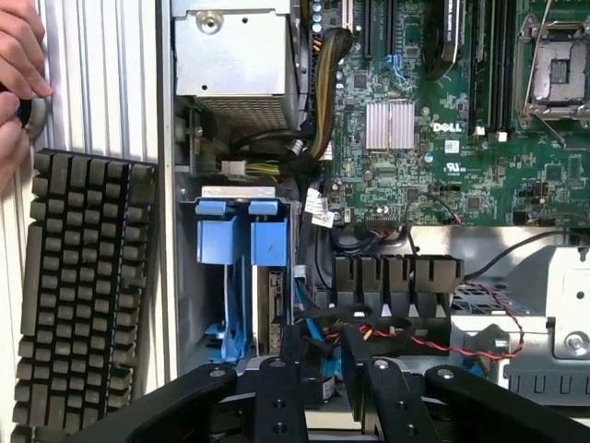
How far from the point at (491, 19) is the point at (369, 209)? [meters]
0.201 meters
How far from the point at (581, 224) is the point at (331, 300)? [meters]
0.260 meters
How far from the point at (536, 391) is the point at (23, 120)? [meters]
0.522 meters
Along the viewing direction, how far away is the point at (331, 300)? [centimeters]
28.6 centimeters
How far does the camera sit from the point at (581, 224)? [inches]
13.6 inches
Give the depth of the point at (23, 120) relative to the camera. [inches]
14.2 inches
